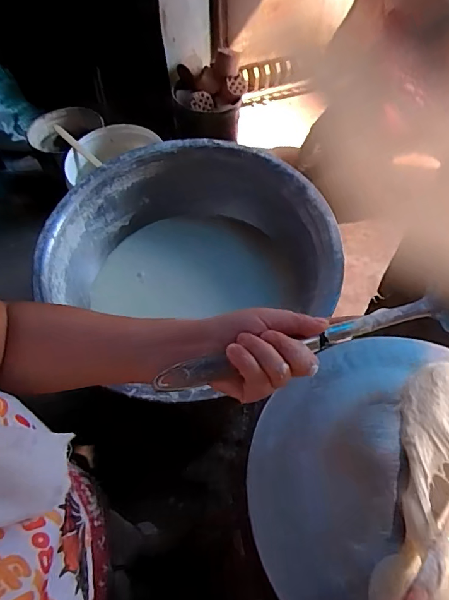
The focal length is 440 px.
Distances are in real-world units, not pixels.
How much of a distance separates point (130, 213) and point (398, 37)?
1.273 metres

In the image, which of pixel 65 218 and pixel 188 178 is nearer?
pixel 65 218

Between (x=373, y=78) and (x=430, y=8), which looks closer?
(x=430, y=8)

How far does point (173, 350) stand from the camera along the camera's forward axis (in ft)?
1.254

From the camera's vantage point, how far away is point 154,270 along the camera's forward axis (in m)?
1.010

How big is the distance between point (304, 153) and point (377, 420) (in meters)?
1.946

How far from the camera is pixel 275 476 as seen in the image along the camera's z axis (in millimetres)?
504

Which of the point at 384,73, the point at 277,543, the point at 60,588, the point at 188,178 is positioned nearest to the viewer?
the point at 60,588

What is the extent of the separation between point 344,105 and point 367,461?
184.5cm

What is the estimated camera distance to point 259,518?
0.486m

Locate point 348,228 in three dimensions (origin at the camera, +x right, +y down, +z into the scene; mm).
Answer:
(566, -327, 2004)

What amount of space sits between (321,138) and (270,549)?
1.987 m

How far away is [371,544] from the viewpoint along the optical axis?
457 mm

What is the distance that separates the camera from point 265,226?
1.029 metres

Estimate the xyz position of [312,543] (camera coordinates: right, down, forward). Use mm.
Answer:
(93, 256, 462)

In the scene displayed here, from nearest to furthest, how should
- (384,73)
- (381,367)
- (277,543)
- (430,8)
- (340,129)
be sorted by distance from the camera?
1. (277,543)
2. (381,367)
3. (430,8)
4. (384,73)
5. (340,129)

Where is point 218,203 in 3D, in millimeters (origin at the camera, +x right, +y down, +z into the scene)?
(-14, -229, 1037)

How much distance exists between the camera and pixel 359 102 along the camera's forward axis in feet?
6.263

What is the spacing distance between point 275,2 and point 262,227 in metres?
1.653

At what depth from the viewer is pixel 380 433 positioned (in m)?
0.524

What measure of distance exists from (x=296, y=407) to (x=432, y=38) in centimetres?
156.2

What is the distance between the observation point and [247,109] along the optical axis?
2.566 metres

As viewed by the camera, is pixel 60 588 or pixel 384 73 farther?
pixel 384 73
